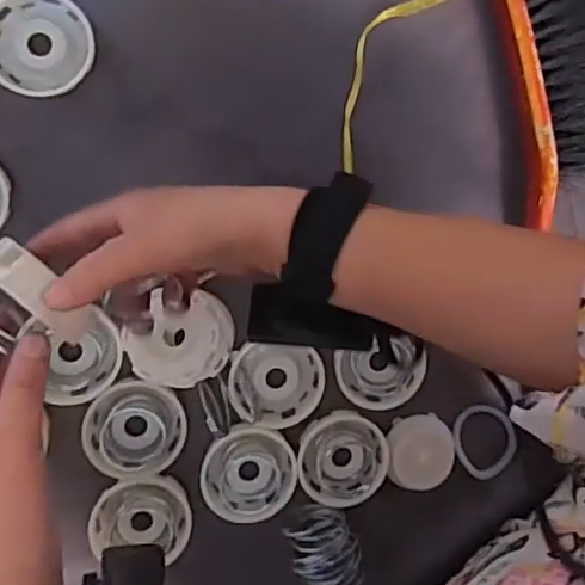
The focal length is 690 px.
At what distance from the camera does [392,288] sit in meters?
0.332

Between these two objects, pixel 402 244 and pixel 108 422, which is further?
pixel 108 422

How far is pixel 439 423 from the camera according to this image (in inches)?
19.22

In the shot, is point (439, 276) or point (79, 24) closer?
point (439, 276)

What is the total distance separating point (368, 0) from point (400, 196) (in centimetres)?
13.3

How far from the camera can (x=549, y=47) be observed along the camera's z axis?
0.412 metres

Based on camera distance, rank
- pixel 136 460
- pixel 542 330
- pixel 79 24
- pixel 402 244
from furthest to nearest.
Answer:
pixel 136 460, pixel 79 24, pixel 402 244, pixel 542 330

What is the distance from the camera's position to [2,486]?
1.080 feet

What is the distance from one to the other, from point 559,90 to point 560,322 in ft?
0.654

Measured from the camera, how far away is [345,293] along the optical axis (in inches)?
13.42

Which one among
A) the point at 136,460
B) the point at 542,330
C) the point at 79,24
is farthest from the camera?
the point at 136,460

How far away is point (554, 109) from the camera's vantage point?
16.59 inches

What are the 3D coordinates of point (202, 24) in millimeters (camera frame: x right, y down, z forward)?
(-59, -176, 442)

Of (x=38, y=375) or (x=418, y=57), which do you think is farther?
(x=418, y=57)

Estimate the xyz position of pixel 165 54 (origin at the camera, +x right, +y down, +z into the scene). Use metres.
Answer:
(-0.083, -0.155, 0.442)

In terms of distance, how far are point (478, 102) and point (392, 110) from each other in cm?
5.9

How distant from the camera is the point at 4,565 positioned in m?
0.325

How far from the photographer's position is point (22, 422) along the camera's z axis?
337mm

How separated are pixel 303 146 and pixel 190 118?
0.253 feet

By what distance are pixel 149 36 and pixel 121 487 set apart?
11.51 inches

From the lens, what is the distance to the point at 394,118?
449 mm

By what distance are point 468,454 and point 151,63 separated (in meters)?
0.344

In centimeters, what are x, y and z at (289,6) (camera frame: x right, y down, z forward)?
(-0.2, -19.0, 44.2)
